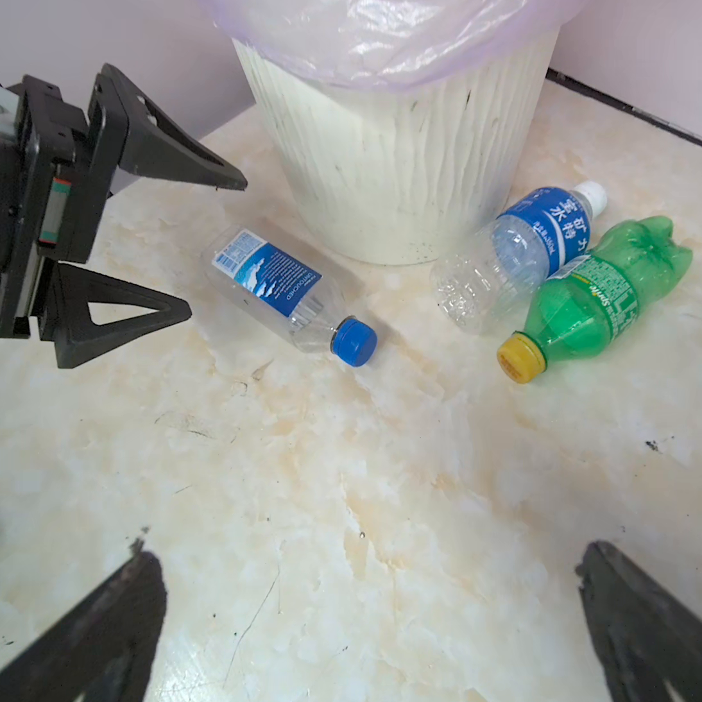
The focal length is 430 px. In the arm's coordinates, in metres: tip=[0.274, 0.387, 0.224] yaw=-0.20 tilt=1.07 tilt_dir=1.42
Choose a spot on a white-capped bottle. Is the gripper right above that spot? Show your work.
White-capped bottle: at (526, 243)
Where the gripper would land: (400, 614)
Gap right in the image ≈ 0.105 m
Gap up in the image ≈ 0.212 m
Image right, in the arm's axes = (cos(yaw), sin(yaw)) = (cos(-0.20), sin(-0.20)) = (0.980, -0.199)
Image up, in the arm's axes = (-sin(yaw), cos(yaw)) = (0.199, 0.980)
Move = gap right · image right + gap up · image up = 0.105 · (0.980, -0.199) + 0.212 · (0.199, 0.980) = (0.145, 0.187) m
New position = tip + move = (0.274, 0.387) + (0.145, 0.187) = (0.419, 0.574) m
Distance to move = √(0.145² + 0.187²) = 0.237 m
Lined up (within 0.02 m)? 0.237 ≥ 0.02, so no
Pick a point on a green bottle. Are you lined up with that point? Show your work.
Green bottle: at (600, 291)
Where the gripper would land: (400, 614)
Gap right in the image ≈ 0.145 m
Gap up in the image ≈ 0.168 m
Image right, in the arm's axes = (cos(yaw), sin(yaw)) = (cos(-0.20), sin(-0.20)) = (0.980, -0.199)
Image up, in the arm's axes = (-sin(yaw), cos(yaw)) = (0.199, 0.980)
Move = gap right · image right + gap up · image up = 0.145 · (0.980, -0.199) + 0.168 · (0.199, 0.980) = (0.176, 0.136) m
New position = tip + move = (0.274, 0.387) + (0.176, 0.136) = (0.450, 0.523) m
Distance to move = √(0.176² + 0.136²) = 0.222 m
Lined up (within 0.02 m)? 0.222 ≥ 0.02, so no
